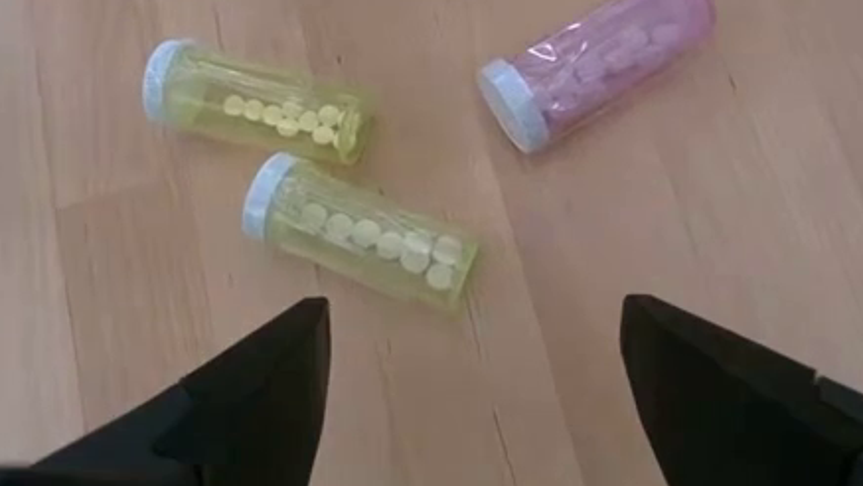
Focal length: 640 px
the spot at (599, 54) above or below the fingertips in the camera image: above
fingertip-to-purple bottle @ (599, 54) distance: 91 mm
